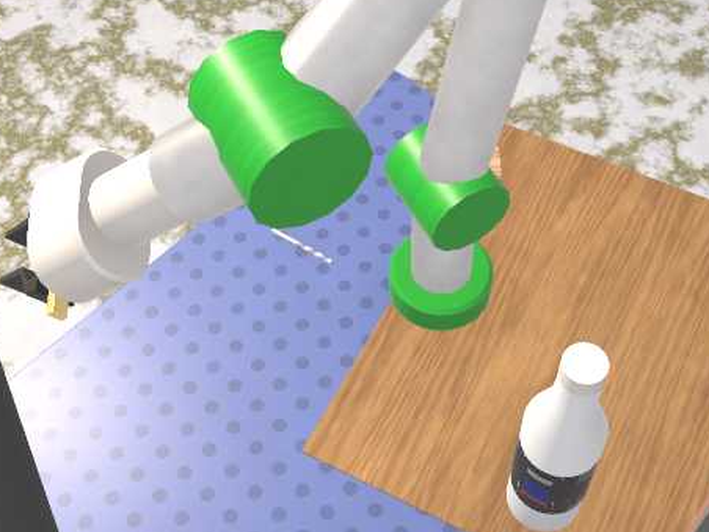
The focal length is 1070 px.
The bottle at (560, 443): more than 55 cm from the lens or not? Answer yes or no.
Yes.

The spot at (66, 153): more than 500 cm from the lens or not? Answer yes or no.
No.

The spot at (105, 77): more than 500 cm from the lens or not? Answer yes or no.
No.

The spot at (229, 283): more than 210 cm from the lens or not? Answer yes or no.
No.

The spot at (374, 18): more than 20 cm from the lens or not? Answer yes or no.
Yes.

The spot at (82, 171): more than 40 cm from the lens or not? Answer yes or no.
Yes.

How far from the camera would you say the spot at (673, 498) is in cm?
Estimated at 86.6 cm.

